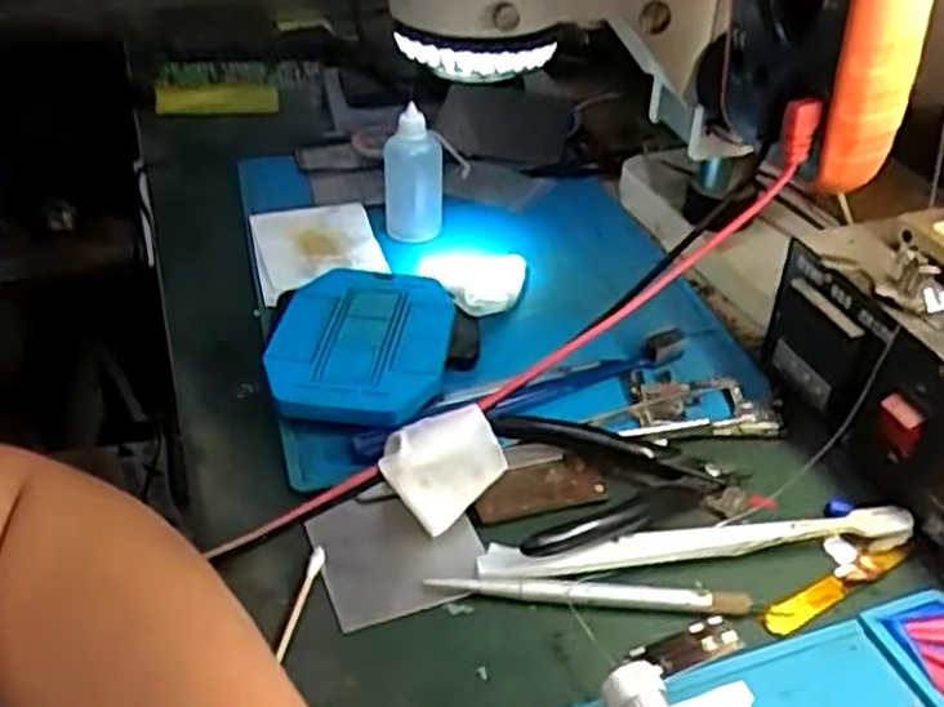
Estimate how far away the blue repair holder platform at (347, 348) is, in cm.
48.6
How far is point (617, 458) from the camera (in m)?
0.41
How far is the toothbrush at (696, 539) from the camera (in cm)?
39.3
